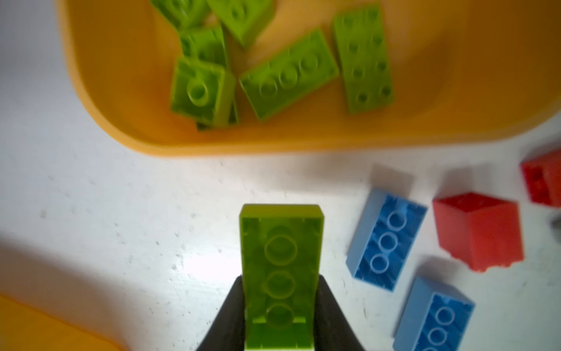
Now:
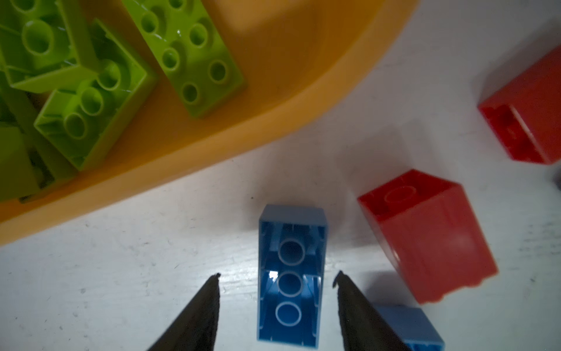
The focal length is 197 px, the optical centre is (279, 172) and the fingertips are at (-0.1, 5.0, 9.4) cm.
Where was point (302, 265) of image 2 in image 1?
[400, 231]
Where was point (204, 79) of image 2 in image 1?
[374, 93]
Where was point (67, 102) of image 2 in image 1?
[265, 69]
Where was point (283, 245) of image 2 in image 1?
[392, 215]
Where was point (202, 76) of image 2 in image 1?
[374, 90]
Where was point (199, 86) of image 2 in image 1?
[369, 95]
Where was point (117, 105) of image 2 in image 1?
[305, 86]
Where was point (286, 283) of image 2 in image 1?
[385, 241]
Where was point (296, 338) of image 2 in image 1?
[380, 281]
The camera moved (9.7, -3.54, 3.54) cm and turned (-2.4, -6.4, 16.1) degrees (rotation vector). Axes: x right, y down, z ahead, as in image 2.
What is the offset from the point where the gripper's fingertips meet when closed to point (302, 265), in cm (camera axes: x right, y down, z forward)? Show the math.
Match in image 1: (400, 231)
Lens distortion: small
Corrected for the turn = (400, 231) rotated by (2.4, 6.4, -16.1) degrees = (443, 185)
Disparity in x = 443 − 302 = 141 px
Pixels from centre = 443 − 279 = 164 px
Depth = (focal length × move right − pixels from centre × move ahead) / disparity = (197 × 9.7 − 164 × 3.54) / 141 = (1910.9 − 580.56) / 141 = 1330.34 / 141 = 9.4 cm
Right of the camera ≈ 1.1 cm
Down from the camera ≈ 4.1 cm
From the fingertips = (right, down, depth) − fingertips = (1.1, 4.1, 9.4) − (-0.1, 5.0, 9.4) = (1.2, -0.9, 0.0) cm
Between the fingers? yes
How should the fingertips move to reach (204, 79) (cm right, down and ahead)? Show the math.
Match in image 1: (374, 93)
Lens distortion: small
Corrected for the turn = (374, 93) rotated by (2.4, 6.4, -16.1) degrees = (375, 50)
Disparity in x = 375 − 204 = 171 px
Pixels from centre = 375 − 279 = 96 px
Depth = (focal length × move right − pixels from centre × move ahead) / disparity = (197 × 9.7 − 96 × 3.54) / 171 = (1910.9 − 339.84) / 171 = 1571.06 / 171 = 9.2 cm
Right of the camera ≈ -3.5 cm
Down from the camera ≈ -4.0 cm
From the fingertips = (right, down, depth) − fingertips = (-3.5, -4.0, 9.2) − (-0.1, 5.0, 9.4) = (-3.4, -9.0, -0.2) cm
Between the fingers? no
